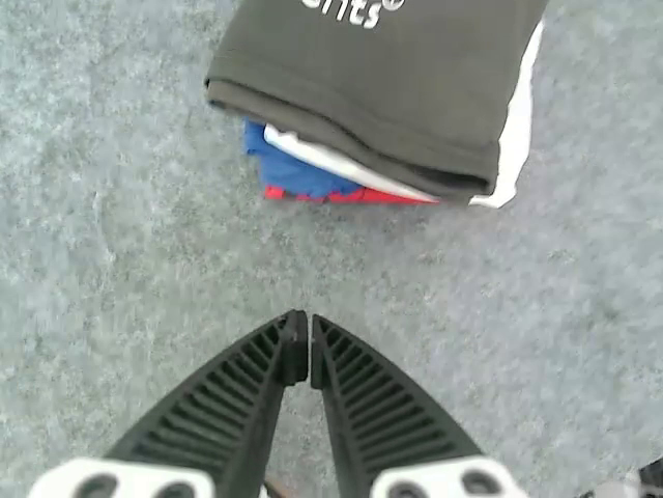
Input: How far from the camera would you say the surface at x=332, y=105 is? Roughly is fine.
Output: 23 centimeters.
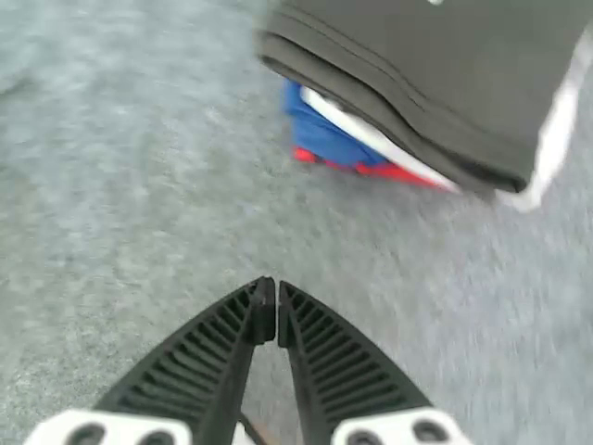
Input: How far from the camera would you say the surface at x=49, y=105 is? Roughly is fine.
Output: 24 centimeters.
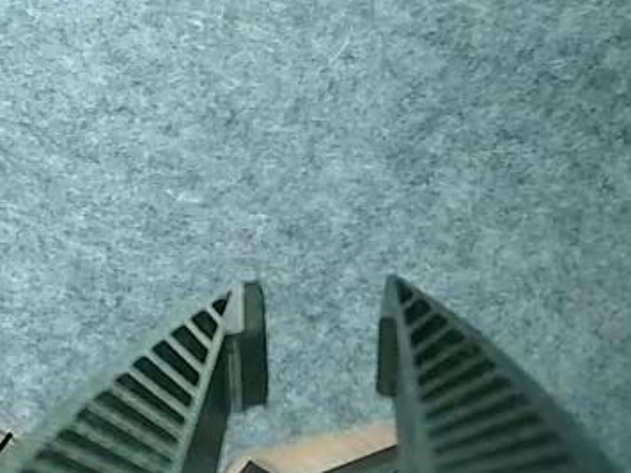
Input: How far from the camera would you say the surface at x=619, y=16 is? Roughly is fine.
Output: 20 centimeters.
